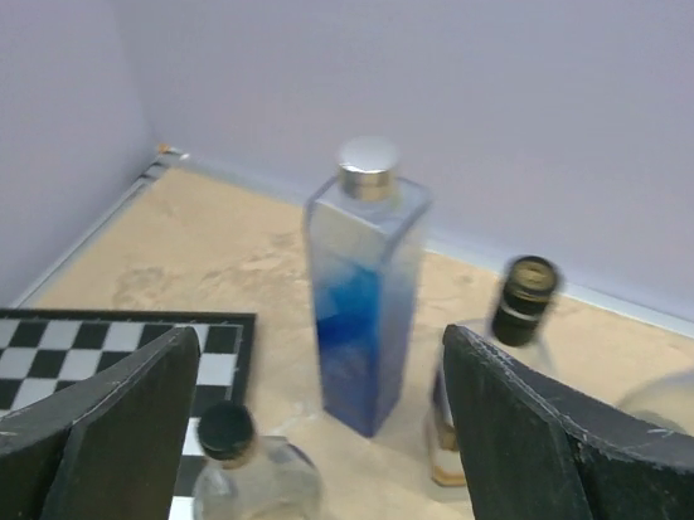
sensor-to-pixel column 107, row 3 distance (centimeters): 65.9
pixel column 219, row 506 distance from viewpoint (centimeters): 31.7
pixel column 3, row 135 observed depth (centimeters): 58.3
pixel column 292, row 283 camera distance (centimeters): 63.5
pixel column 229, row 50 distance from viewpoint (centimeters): 63.9
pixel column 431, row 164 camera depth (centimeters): 62.6
